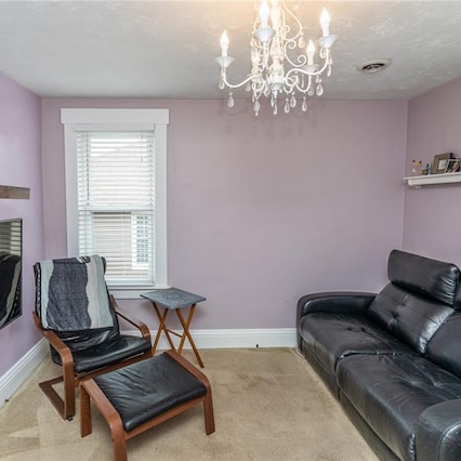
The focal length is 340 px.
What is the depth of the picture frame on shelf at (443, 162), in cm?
277.5
